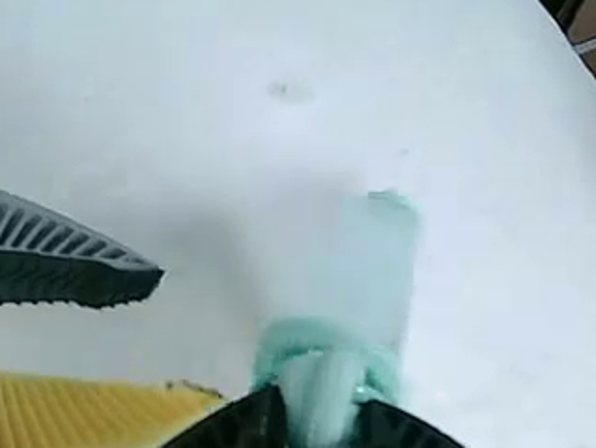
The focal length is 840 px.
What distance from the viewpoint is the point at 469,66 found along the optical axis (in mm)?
520

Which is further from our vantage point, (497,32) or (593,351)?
(497,32)

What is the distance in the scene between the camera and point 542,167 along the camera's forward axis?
0.495 meters

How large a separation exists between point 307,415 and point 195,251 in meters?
0.262

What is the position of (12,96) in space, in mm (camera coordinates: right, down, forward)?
(-134, -60, 416)

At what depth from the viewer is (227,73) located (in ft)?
1.513

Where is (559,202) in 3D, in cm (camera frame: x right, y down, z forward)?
(15.2, -1.3, 48.4)

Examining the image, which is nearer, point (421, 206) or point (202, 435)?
point (202, 435)

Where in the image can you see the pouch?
(367, 277)

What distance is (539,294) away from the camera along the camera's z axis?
1.463ft

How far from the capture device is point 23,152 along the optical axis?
402mm

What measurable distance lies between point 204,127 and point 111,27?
73mm

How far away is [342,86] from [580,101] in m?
0.162

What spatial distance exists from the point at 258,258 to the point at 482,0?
10.14 inches

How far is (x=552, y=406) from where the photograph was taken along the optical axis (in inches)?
16.22

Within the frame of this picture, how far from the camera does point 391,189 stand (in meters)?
0.454

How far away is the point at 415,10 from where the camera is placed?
1.740ft

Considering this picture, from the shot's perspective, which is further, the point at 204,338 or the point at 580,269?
the point at 580,269
